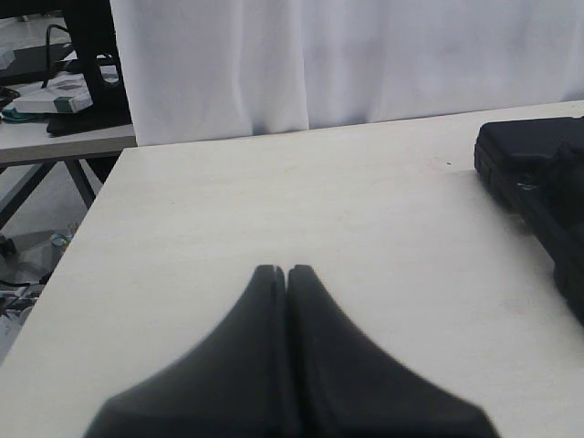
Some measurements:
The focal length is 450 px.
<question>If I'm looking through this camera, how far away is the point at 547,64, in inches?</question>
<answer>26.3 inches</answer>
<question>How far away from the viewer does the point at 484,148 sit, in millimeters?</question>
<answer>490 millimeters</answer>
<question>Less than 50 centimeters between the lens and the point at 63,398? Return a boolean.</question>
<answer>true</answer>
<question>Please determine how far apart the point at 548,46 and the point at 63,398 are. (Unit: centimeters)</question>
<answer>72.6 centimeters</answer>
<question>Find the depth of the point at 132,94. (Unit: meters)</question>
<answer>0.634 meters</answer>
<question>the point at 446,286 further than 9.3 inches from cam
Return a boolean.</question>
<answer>true</answer>
